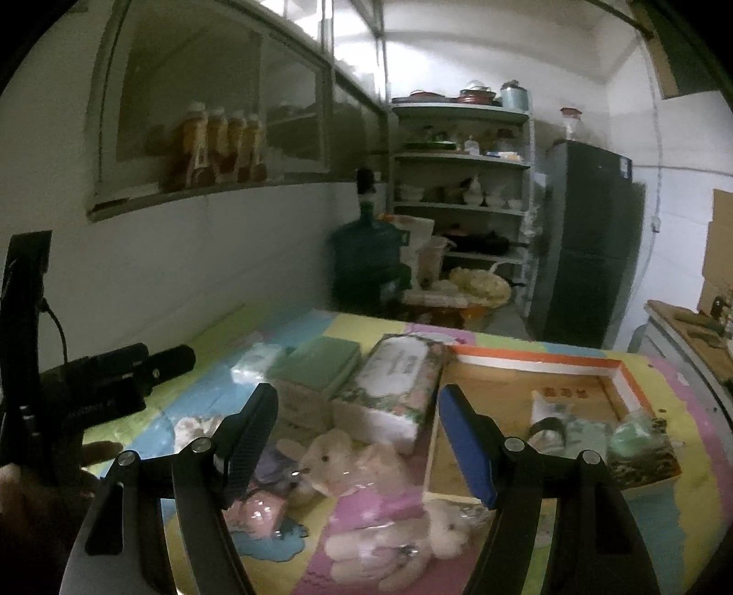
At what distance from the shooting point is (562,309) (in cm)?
160.6

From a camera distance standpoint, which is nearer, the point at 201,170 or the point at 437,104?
the point at 201,170

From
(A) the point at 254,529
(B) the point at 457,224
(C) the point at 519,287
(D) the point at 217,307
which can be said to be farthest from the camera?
(B) the point at 457,224

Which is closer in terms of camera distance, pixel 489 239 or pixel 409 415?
pixel 409 415

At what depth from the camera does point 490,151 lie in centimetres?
172.2

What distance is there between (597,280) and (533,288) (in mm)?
586

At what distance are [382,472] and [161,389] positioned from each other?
1.129ft

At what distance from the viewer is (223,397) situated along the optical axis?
32.7 cm

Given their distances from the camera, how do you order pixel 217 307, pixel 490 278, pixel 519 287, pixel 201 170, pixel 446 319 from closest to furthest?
1. pixel 201 170
2. pixel 217 307
3. pixel 446 319
4. pixel 490 278
5. pixel 519 287

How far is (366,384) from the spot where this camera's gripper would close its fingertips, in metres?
0.14

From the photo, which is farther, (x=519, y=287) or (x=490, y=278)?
(x=519, y=287)

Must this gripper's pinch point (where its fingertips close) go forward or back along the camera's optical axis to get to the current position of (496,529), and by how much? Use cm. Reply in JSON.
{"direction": "back", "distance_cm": 8.5}

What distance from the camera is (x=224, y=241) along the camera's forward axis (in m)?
0.54

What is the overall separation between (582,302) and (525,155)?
1118 mm

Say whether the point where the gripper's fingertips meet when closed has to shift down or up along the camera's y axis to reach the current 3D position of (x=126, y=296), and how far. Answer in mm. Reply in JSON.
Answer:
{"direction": "up", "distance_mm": 61}

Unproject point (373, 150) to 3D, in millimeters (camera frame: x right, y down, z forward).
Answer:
(85, -1164, 1799)

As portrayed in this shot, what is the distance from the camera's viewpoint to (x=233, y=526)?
0.560 feet

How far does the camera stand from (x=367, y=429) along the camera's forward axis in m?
0.25

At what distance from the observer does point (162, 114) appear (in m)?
0.34

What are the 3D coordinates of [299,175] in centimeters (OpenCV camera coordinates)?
(-20.8, -45.8, 85.3)

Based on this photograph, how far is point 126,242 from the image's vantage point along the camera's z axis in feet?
1.04

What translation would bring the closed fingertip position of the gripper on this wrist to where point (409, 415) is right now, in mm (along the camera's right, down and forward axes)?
(40, 52, 99)

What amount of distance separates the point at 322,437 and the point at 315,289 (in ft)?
2.62

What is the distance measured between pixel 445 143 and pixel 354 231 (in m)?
1.18

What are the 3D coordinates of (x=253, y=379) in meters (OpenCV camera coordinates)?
(-0.140, 0.087, 0.339)

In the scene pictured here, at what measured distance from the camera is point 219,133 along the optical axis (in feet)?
1.45

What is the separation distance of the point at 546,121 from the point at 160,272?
100.54 inches
